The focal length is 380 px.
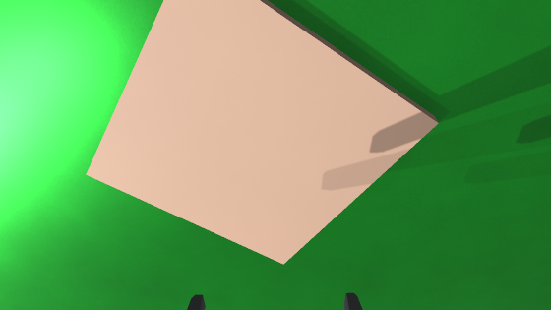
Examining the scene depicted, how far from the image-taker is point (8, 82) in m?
0.144

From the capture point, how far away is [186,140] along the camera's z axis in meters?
0.150

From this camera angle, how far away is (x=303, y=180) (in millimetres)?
160

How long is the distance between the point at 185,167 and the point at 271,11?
73mm

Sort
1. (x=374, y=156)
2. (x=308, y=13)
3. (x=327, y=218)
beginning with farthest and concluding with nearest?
(x=327, y=218) > (x=374, y=156) > (x=308, y=13)

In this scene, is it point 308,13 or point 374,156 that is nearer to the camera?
point 308,13

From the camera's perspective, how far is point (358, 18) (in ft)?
0.409

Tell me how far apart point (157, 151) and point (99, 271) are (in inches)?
4.03

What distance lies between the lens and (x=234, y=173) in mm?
159

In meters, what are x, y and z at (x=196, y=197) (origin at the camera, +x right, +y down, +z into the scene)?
(-0.035, 0.019, 0.168)

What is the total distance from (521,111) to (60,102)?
17.5cm

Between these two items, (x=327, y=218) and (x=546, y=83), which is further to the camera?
(x=327, y=218)

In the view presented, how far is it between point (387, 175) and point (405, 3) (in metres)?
0.070

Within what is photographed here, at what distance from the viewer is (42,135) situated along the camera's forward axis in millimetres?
158

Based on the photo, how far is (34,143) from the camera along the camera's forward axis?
0.161 m

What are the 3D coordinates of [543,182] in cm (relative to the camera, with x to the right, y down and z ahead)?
(11.3, 1.2, 16.1)

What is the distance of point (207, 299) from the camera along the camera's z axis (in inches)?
8.82
